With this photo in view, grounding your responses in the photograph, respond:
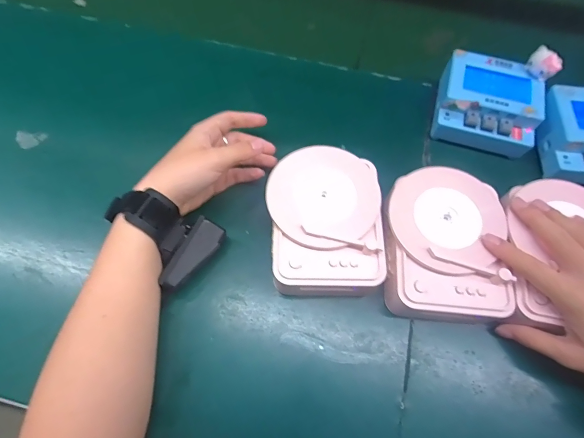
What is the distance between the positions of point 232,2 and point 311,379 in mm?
537

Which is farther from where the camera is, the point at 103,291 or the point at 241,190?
the point at 241,190

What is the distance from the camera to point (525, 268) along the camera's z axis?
0.909 ft

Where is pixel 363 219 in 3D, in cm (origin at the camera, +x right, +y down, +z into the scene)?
(6.4, 0.1, 31.0)

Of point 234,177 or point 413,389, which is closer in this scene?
point 413,389

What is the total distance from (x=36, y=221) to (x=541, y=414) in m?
1.465

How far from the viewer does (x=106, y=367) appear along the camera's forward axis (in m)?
0.241

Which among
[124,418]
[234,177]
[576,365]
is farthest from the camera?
[234,177]

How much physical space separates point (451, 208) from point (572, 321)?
0.401 ft

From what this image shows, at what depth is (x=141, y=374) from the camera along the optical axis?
0.262m

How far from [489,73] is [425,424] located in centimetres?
36.5

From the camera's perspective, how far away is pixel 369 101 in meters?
0.430

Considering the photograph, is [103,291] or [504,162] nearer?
[103,291]

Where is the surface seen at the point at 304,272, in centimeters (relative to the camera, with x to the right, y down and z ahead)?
(1.1, 4.5, 29.1)

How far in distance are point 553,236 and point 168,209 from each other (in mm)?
318

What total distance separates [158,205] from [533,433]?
36.3 centimetres

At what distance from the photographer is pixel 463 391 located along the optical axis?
0.298 meters

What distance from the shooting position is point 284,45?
492 millimetres

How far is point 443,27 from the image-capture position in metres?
0.495

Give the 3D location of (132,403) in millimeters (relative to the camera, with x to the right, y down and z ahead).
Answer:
(-116, 135, 252)

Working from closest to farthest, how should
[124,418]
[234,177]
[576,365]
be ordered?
[124,418] → [576,365] → [234,177]

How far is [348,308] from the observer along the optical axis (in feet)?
1.051

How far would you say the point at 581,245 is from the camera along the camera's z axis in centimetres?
27.6
